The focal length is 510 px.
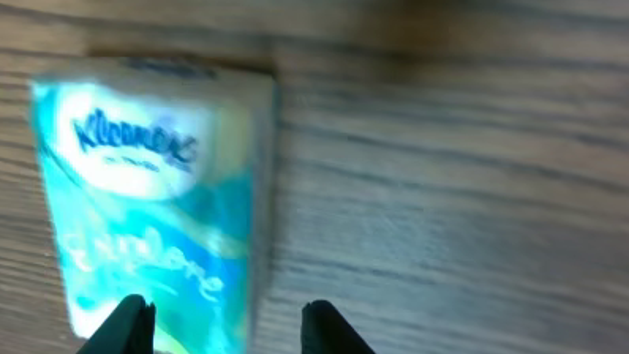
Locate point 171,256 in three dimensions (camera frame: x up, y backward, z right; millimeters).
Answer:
(-18, -116, -33)

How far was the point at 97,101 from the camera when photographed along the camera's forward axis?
103 mm

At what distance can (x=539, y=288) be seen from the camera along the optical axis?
0.465 ft

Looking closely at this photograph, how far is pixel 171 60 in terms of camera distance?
0.12 metres

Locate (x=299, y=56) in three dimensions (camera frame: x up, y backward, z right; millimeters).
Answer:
(28, -119, -4)

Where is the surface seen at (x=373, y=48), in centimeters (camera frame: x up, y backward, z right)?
(2.9, -11.6, 1.3)

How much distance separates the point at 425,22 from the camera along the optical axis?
0.11 m

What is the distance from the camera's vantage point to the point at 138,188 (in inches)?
4.29

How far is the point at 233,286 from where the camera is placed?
4.71 inches

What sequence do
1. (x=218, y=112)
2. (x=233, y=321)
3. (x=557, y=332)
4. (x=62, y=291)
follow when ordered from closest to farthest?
1. (x=218, y=112)
2. (x=233, y=321)
3. (x=557, y=332)
4. (x=62, y=291)

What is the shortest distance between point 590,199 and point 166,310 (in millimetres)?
103

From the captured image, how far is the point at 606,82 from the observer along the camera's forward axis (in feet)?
0.38

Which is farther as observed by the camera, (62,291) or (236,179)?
(62,291)

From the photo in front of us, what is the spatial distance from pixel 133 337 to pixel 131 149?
0.04 meters

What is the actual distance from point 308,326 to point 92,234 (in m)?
0.06

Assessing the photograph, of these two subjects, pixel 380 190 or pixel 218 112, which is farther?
pixel 380 190

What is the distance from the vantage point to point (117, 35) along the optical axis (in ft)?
0.40

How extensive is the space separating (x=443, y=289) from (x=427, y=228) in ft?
0.07

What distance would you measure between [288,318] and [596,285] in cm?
8.1

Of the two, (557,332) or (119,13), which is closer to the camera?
(119,13)

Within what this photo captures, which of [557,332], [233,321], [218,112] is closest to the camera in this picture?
[218,112]

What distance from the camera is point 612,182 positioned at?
0.12 m

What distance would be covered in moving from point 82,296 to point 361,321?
0.08 metres
